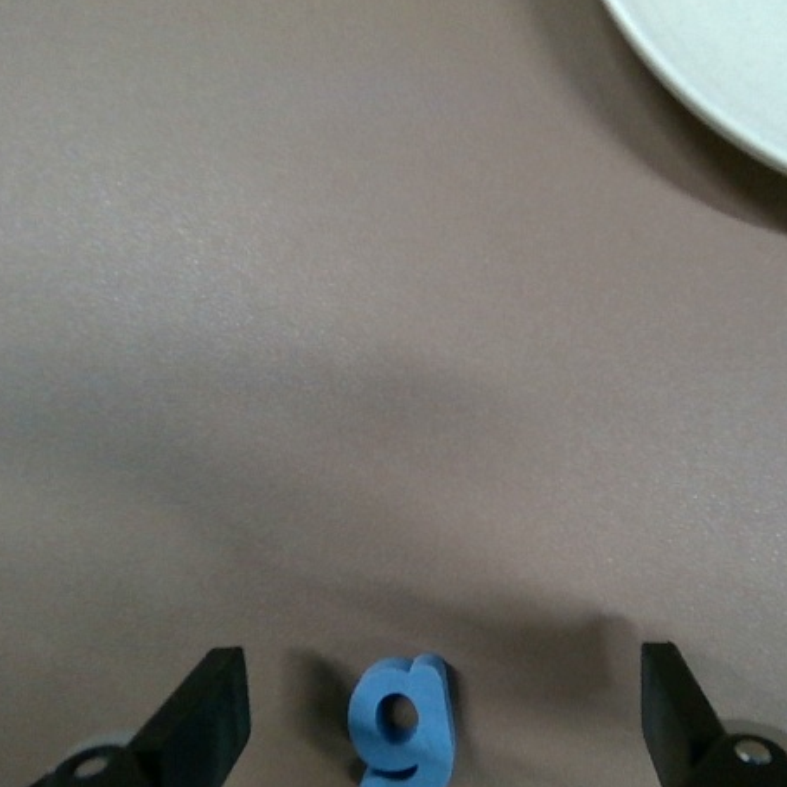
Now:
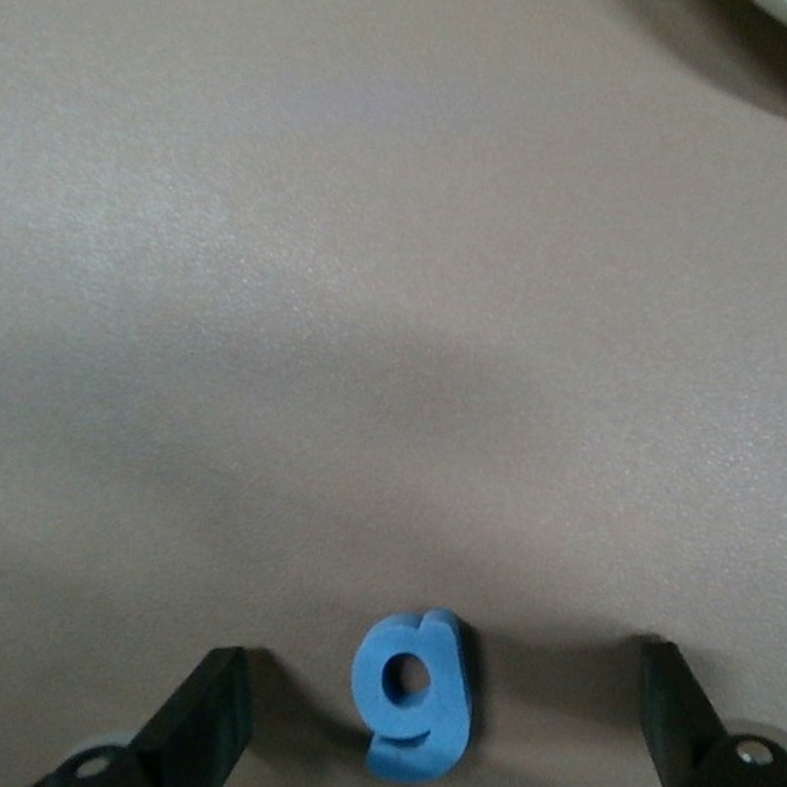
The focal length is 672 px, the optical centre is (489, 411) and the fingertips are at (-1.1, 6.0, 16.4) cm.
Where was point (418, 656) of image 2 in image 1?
[408, 697]
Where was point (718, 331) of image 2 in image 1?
[694, 378]
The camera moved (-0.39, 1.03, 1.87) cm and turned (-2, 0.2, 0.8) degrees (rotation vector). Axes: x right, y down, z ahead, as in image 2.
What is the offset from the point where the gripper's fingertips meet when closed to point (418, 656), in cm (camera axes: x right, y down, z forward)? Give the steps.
In image 1: (408, 697)
Lens distortion: small
Corrected for the turn = (408, 697) rotated by (2, -0.2, -0.8) degrees = (411, 671)
Shift in y = 671 - 656 = 15 px
Pixels from centre = 671 - 411 = 260 px
Depth = (focal length × move down - pixels from centre × move ahead) / shift = (672 × 1.03 - 260 × 1.87) / 15 = (692.16 - 486.2) / 15 = 205.96 / 15 = 13.7 cm
Right of the camera = (x - centre x) × depth / focal length = (418 - 489) × 13.7 / 672 = -1.4 cm
Down from the camera = (y - centre y) × depth / focal length = (656 - 411) × 13.7 / 672 = 5.0 cm
Offset = (right, down, depth) - fingertips = (-1.4, 5.0, 13.7) - (-1.1, 6.0, 16.4) = (-0.3, -1.0, -2.7) cm
If I closed now, would that point be between the fingertips? maybe
